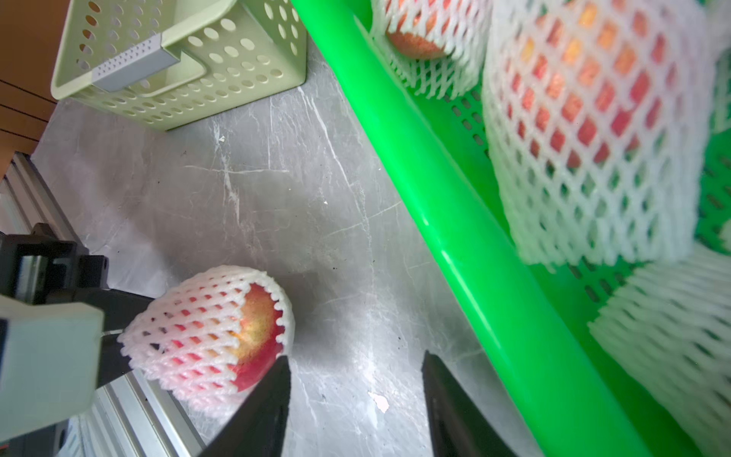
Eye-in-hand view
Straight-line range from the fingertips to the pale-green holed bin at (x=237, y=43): 20.0 centimeters.
